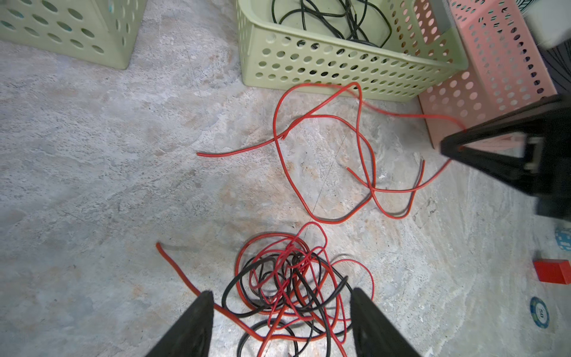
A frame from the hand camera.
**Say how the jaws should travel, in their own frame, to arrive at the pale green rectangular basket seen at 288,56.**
0.7 cm to the right, 10.3 cm up, 16.9 cm forward

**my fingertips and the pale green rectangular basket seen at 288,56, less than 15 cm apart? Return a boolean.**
false

